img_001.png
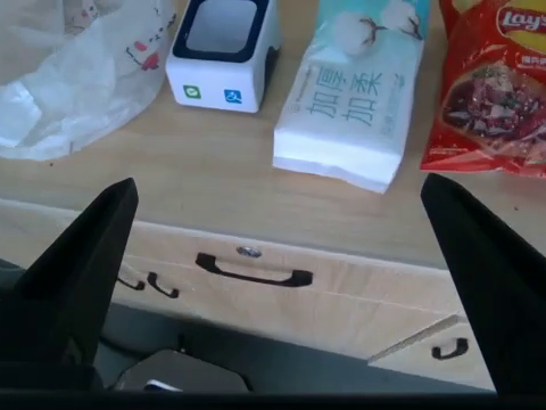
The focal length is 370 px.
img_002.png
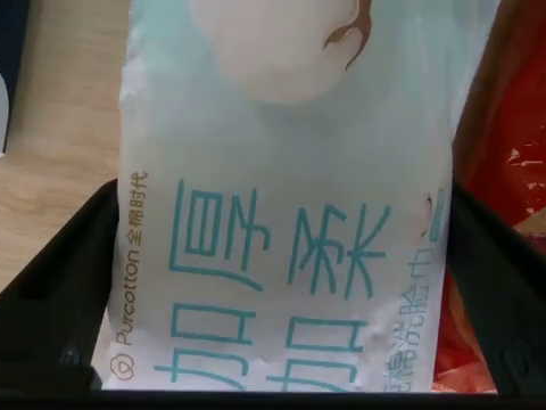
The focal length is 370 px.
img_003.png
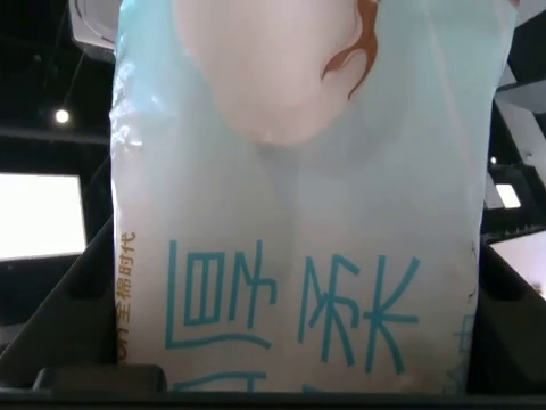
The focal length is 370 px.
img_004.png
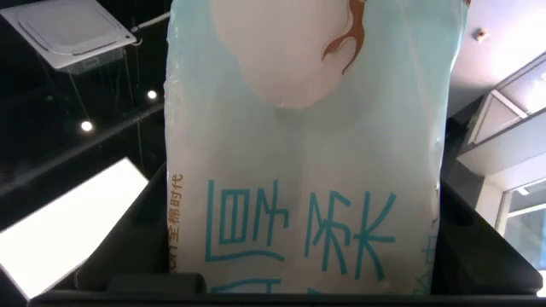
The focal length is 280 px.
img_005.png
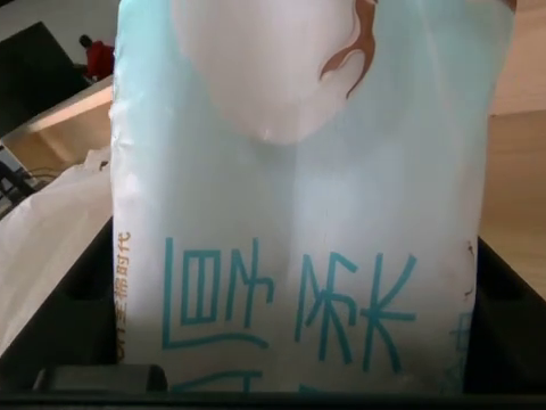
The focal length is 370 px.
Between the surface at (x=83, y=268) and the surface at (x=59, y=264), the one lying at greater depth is the surface at (x=59, y=264).
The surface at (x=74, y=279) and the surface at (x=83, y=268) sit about 4 mm from each other.
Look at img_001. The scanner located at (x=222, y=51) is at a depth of 358 mm.
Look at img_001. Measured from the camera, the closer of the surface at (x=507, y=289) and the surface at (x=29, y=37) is the surface at (x=507, y=289).
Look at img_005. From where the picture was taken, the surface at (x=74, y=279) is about 84 mm away.
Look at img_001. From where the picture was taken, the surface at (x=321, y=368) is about 1071 mm away.
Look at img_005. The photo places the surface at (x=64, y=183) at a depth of 366 mm.
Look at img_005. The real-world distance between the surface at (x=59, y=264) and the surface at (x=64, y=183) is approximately 81 mm.
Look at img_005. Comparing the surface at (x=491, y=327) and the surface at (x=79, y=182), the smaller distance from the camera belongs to the surface at (x=491, y=327).
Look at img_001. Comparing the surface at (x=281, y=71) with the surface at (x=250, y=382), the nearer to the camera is the surface at (x=281, y=71).
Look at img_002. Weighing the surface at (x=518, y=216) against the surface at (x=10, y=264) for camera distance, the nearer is the surface at (x=518, y=216).
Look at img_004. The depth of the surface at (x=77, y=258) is 1940 mm.
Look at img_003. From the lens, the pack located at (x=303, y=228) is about 79 mm away.
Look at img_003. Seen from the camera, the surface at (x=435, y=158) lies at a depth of 81 mm.
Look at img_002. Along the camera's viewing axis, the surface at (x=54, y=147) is 149 mm out.
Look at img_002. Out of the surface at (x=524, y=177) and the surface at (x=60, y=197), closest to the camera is the surface at (x=524, y=177).
